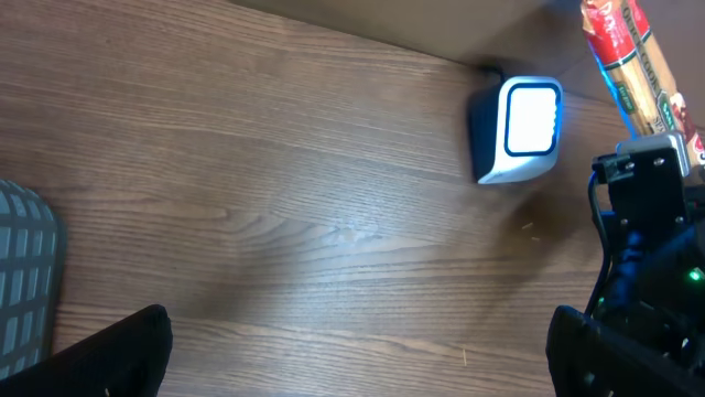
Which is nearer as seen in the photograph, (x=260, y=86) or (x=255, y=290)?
(x=255, y=290)

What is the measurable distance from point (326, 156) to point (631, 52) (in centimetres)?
32.1

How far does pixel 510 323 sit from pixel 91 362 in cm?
49.4

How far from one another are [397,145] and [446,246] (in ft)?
0.483

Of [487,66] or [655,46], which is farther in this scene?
[487,66]

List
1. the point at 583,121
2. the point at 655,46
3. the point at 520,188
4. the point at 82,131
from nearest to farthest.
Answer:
the point at 655,46, the point at 82,131, the point at 520,188, the point at 583,121

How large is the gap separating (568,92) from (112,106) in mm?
618

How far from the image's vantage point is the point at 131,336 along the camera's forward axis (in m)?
0.080

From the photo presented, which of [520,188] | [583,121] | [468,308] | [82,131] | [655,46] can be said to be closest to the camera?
[655,46]

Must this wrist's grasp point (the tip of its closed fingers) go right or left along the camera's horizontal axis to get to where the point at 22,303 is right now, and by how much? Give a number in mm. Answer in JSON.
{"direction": "left", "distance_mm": 271}

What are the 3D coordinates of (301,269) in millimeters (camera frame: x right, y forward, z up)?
(-63, 424, -82)

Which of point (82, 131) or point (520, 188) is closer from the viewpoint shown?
point (82, 131)

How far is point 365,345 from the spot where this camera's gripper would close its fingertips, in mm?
362

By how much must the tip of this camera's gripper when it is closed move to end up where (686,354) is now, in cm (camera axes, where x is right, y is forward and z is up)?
(22.7, 14.6, -7.1)

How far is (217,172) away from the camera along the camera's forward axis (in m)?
0.419

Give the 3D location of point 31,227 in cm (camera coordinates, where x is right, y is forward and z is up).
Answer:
(-27.4, 30.0, -2.3)

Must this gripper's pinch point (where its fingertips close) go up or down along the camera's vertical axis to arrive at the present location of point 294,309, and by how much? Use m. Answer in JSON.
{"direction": "down", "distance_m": 0.094}

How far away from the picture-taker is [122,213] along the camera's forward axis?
39.2 centimetres

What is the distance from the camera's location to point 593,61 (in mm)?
463

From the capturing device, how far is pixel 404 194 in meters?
0.463

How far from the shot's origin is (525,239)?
1.611 ft

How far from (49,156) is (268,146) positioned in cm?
23.4

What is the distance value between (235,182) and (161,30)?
0.205 m

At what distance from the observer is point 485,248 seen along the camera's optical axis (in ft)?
1.564

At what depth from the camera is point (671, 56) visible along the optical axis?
43.1 centimetres

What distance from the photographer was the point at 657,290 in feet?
0.835

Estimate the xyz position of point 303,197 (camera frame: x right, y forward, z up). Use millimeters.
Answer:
(-62, 436, 3)
